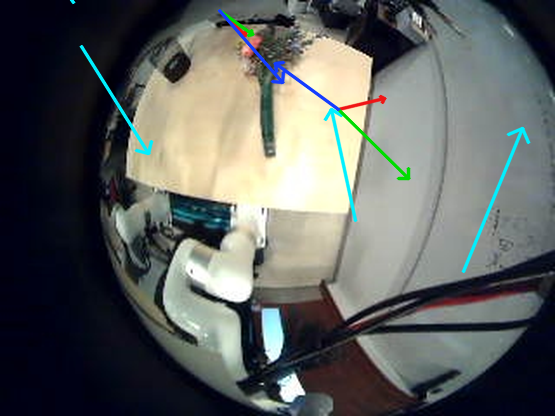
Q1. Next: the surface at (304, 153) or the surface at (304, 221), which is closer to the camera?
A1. The surface at (304, 153), by the look of it.

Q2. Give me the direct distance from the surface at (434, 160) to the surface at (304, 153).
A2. Around 27.0 inches.

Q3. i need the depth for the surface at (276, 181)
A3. It's about 16.2 inches away.

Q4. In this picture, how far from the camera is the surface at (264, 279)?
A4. Its depth is about 44.2 inches.

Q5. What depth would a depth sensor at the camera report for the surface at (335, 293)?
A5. Somewhere near 46.9 inches.

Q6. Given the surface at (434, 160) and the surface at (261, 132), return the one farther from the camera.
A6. Looks like the surface at (434, 160).

